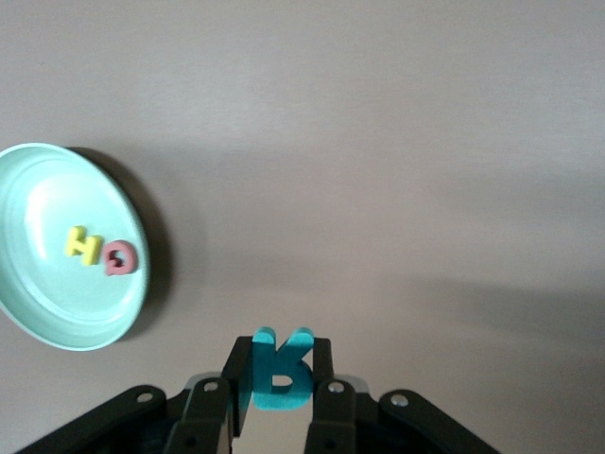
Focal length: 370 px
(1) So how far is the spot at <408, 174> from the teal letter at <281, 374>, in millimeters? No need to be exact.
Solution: Around 181 mm.
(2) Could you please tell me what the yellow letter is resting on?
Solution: The turquoise dish
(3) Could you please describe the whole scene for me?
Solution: A black gripper at the bottom of the view is holding a teal letter that looks like an upside-down R. To the left, a light turquoise round dish holds a yellow letter H and a pinkish-red letter. The surface underneath is plain and greyish, with soft shadows across it.
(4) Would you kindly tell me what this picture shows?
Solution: It shows a black gripper holding a teal letter above a plain grey surface, with a turquoise dish containing two other letters off to the left.
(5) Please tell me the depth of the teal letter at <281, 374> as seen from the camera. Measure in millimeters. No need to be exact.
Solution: Around 145 mm.
